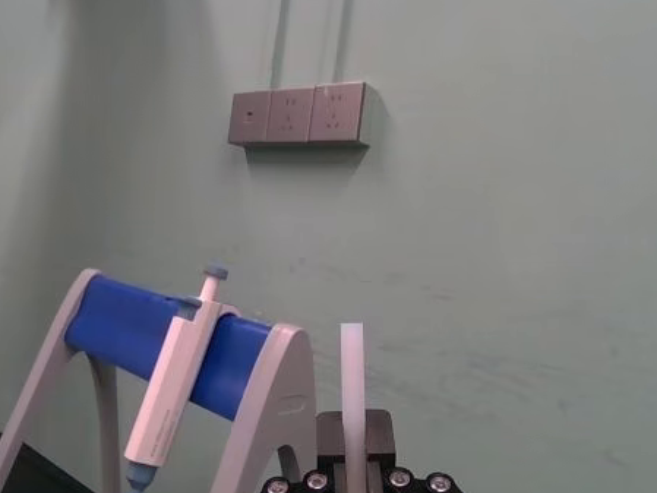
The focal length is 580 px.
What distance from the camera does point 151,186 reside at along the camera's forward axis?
1126 millimetres

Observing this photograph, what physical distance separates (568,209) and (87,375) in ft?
3.258

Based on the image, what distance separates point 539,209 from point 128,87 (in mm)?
904

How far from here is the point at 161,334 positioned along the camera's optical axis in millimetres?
478

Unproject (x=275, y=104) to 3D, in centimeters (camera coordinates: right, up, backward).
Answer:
(-8.3, 22.4, -89.8)

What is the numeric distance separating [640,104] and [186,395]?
22.02 inches

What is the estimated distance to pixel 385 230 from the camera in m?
0.807

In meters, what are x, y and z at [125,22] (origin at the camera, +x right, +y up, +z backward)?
(-0.448, 0.493, -1.234)

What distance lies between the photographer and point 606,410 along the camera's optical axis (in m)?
0.629

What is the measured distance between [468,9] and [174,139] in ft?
1.970

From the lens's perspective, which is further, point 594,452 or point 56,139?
point 56,139

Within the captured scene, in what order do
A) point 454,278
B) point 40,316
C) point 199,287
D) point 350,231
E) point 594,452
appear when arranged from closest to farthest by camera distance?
point 594,452, point 454,278, point 350,231, point 199,287, point 40,316

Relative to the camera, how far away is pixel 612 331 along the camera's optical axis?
2.067ft

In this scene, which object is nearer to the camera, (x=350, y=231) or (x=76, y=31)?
(x=350, y=231)

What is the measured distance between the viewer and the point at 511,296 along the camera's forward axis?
2.290 ft

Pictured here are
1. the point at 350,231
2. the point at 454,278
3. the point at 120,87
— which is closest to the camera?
the point at 454,278

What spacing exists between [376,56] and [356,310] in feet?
1.223

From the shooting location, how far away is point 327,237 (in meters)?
0.864

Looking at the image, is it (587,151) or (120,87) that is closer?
(587,151)

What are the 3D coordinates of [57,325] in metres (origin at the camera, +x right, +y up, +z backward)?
(-0.263, -0.077, -0.556)

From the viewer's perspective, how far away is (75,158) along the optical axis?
1304 millimetres

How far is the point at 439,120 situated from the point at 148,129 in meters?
0.642

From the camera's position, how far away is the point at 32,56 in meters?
1.472
